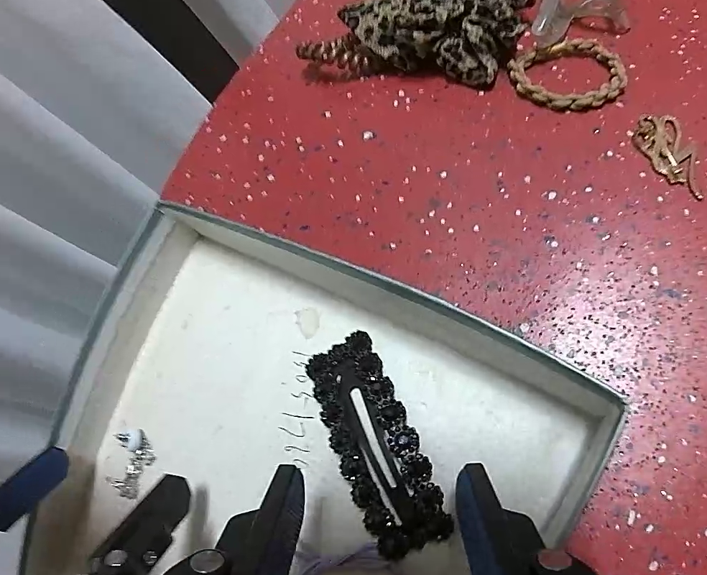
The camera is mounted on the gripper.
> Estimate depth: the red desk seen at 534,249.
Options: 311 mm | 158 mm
158 mm
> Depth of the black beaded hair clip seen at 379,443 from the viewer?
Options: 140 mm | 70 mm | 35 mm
140 mm
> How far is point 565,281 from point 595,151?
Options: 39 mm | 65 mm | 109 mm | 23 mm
65 mm
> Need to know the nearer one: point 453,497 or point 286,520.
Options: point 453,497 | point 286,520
point 286,520
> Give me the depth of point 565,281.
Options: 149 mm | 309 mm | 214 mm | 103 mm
149 mm
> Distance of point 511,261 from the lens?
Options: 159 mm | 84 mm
159 mm
